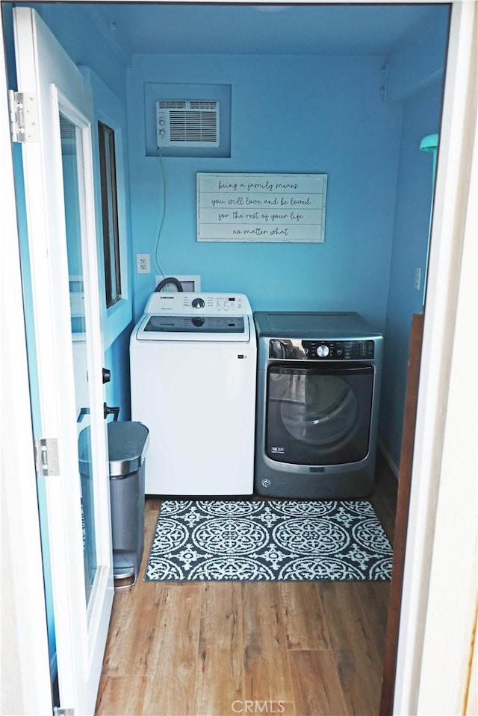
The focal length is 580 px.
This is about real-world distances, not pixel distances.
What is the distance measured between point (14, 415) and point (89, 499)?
76cm

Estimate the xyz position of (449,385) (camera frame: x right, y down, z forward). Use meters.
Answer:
(0.44, 0.06, 1.20)

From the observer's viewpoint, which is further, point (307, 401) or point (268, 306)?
point (268, 306)

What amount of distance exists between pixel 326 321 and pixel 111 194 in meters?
1.32

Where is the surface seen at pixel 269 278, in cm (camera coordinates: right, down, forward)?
(18, -47, 343)

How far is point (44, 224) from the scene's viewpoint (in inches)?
48.4

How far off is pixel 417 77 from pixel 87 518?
2.40 meters

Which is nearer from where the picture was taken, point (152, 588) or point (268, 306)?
point (152, 588)

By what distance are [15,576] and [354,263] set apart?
106 inches

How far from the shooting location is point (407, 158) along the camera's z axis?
3.15 m

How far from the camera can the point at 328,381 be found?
288 centimetres

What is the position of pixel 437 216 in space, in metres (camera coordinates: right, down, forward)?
(0.41, -0.29, 1.19)

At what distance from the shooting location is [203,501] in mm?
2998

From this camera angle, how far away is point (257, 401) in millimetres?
2922

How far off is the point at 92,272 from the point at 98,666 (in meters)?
1.23

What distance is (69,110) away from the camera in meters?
1.49

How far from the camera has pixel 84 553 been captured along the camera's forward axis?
71.0 inches

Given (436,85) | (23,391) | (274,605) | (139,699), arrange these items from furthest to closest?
(436,85) → (274,605) → (139,699) → (23,391)

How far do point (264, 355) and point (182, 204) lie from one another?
1.08 metres

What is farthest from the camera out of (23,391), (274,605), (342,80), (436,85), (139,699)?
(342,80)

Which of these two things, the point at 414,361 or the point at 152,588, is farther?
the point at 152,588

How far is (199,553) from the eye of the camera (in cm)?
254

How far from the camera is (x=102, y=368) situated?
1.94 m
